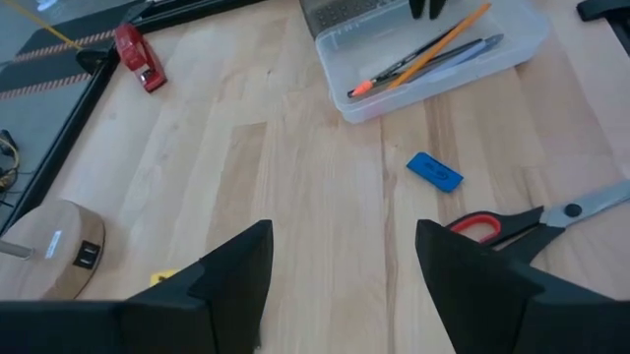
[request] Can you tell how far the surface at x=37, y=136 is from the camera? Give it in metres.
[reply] Estimated at 2.285 m.
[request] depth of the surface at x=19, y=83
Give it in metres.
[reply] The depth is 2.831 m.
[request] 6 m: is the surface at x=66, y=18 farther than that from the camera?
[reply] no
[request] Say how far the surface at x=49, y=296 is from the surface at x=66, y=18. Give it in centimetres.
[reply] Best guess: 418.9 cm.
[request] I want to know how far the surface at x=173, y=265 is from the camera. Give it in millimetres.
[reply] About 334 mm.
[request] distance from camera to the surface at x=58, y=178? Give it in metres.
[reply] Estimated at 0.474 m.
